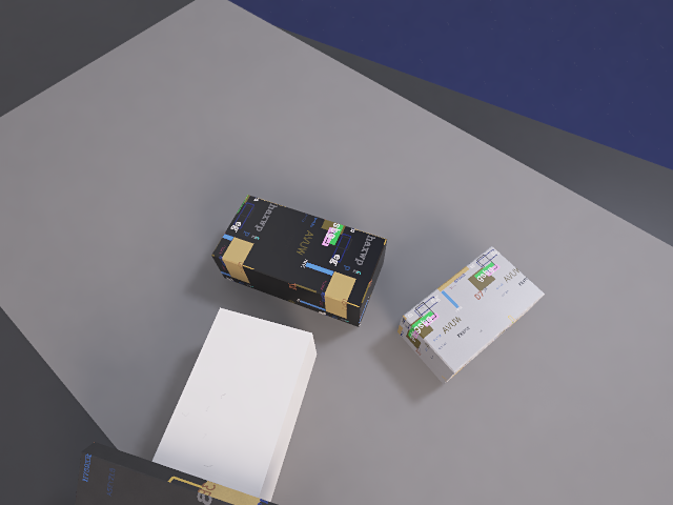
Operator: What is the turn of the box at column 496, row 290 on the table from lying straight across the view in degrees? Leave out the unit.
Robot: 38
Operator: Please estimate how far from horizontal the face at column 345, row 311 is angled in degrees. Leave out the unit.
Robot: 90
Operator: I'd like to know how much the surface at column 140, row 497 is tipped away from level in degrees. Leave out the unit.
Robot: 37
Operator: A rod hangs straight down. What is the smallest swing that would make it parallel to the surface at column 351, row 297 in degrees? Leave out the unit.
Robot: 89
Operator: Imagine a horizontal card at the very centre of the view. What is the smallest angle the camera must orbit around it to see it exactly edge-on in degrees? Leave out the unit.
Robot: 61
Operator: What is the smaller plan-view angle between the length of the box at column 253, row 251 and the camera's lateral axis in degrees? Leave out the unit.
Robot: 21
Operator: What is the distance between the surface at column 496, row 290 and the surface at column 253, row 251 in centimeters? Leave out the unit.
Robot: 16.7
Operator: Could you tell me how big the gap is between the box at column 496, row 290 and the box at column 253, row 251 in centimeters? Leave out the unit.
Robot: 2.7
